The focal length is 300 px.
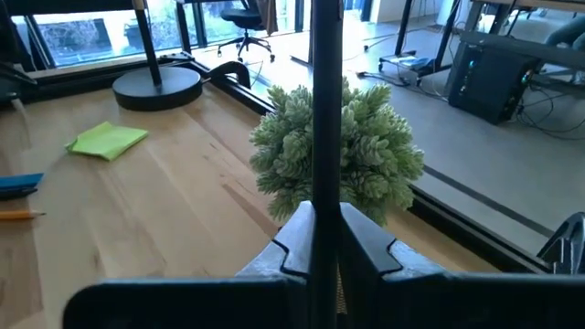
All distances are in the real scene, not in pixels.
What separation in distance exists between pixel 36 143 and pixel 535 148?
2.646m

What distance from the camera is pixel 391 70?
332.8 cm

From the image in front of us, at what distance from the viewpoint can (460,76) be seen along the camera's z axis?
2.578 meters

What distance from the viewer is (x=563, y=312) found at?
0.036 m

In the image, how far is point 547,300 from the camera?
3.5 centimetres

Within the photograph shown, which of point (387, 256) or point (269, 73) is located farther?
point (269, 73)

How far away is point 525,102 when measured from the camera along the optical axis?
269.9cm

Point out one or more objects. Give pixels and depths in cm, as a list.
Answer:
- small blue block [18,184]: 33.4 cm

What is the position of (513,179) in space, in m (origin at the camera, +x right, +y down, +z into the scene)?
(1.299, 0.091, 1.778)

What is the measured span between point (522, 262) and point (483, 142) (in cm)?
220.9

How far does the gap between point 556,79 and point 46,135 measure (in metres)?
3.310

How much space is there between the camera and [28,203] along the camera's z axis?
32.0cm

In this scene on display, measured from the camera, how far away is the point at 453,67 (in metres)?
2.652

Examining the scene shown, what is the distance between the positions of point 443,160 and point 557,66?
131.1 cm

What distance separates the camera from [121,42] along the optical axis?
3.103 meters

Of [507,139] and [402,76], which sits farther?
[402,76]

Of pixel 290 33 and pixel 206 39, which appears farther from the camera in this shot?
pixel 290 33

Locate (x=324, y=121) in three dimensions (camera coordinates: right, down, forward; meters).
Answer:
(0.008, -0.014, 0.097)
